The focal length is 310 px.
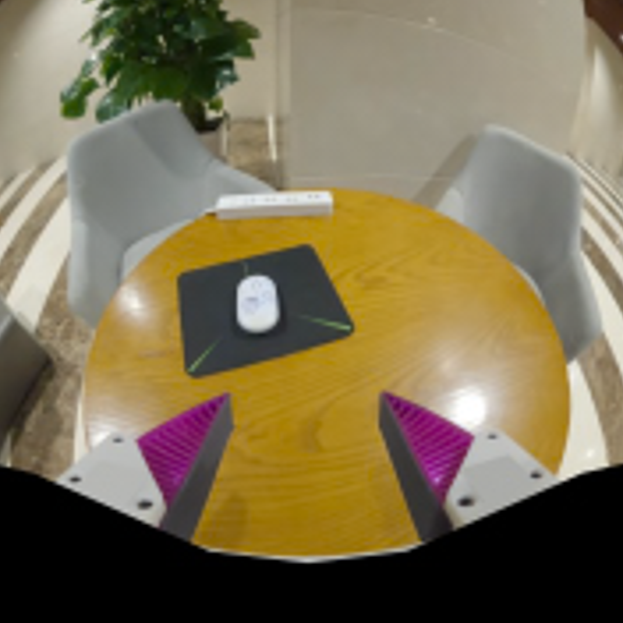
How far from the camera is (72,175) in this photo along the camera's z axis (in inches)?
29.21

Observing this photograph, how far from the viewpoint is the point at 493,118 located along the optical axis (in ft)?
2.95

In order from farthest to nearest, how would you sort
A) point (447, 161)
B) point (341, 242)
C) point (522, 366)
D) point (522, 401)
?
point (447, 161) → point (341, 242) → point (522, 366) → point (522, 401)

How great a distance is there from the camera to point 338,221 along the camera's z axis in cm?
60.2

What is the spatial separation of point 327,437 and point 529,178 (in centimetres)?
112.5

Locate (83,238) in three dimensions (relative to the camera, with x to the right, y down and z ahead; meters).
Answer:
(-0.714, -0.207, 0.751)

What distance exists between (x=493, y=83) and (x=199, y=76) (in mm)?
1228

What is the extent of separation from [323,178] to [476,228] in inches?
24.19

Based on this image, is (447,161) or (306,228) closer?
(306,228)

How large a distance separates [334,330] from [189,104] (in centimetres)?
165.0

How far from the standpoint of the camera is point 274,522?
28.7cm

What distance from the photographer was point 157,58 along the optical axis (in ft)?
3.14

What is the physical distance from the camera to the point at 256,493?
0.31 meters

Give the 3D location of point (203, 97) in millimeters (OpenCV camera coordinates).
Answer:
(-455, -882, 1007)

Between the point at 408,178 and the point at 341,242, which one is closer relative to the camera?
the point at 341,242

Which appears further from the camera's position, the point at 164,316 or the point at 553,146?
the point at 553,146

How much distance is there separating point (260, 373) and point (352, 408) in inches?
5.05

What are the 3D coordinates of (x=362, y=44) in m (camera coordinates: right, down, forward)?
(0.162, -0.803, 0.665)

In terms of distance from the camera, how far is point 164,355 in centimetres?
40.8

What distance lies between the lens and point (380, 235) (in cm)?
58.2

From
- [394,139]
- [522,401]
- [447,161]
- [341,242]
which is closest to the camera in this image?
[522,401]

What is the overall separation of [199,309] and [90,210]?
0.78 metres

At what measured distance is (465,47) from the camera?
659 mm
